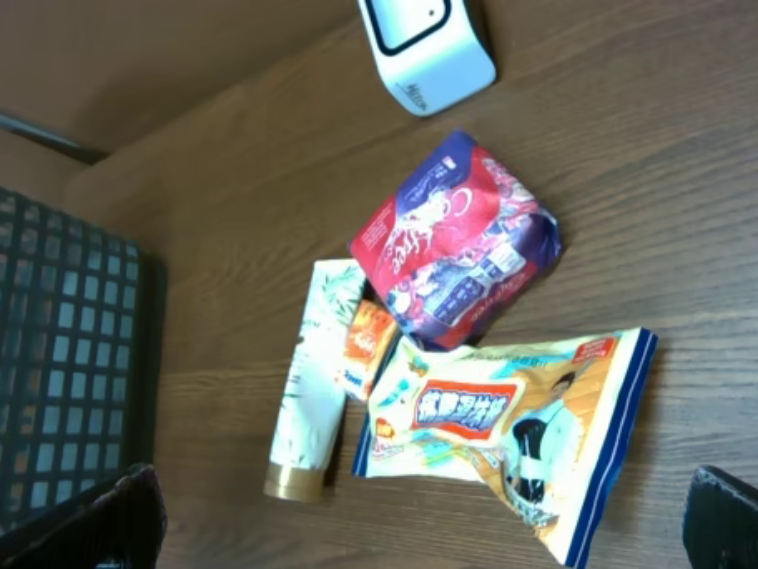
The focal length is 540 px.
The Pantene tube is to the right of the end effector, true? Write 1 for yes and 0 for no. 0
What depth would a depth sensor at the camera report for the snack bag at column 509, row 416 in mm? about 320 millimeters
how far is the Pantene tube in front of gripper along the direction its pointing
[mm] about 302 millimeters
Align with the snack bag at column 509, row 416: left or right? right
